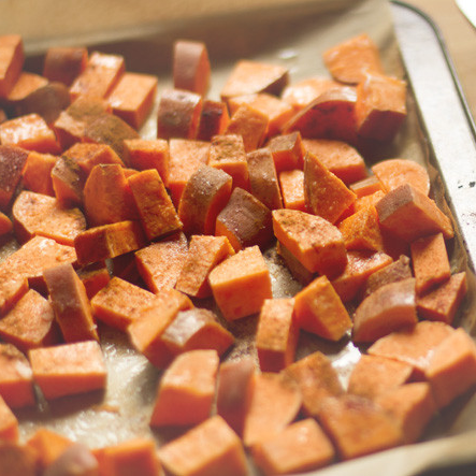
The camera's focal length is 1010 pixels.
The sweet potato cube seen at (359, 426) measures 2.2 centimeters across.
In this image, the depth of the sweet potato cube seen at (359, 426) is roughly 34.1 centimeters.
